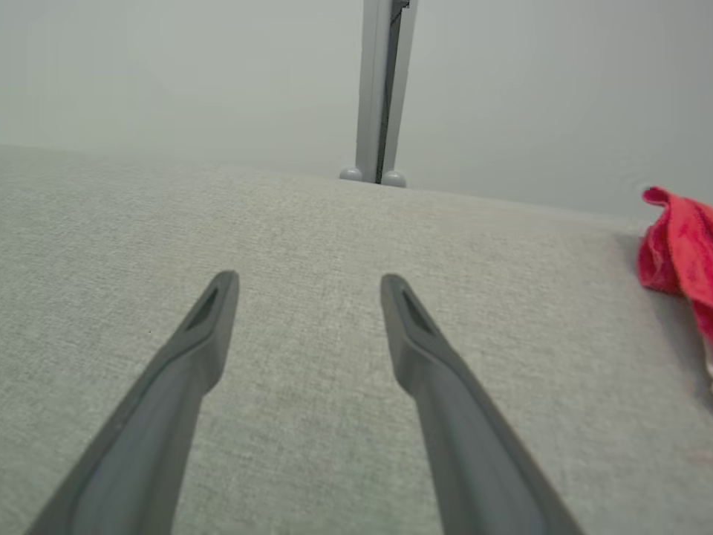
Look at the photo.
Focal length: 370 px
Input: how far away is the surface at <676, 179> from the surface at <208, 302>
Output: 25.7 in
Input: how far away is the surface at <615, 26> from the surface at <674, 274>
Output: 15.2 in
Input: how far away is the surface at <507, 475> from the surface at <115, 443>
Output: 2.5 in
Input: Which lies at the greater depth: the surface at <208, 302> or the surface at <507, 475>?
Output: the surface at <208, 302>
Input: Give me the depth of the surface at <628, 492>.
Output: 5.2 in
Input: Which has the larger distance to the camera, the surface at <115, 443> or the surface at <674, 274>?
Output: the surface at <674, 274>
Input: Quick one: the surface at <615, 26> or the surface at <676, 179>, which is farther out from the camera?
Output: the surface at <676, 179>
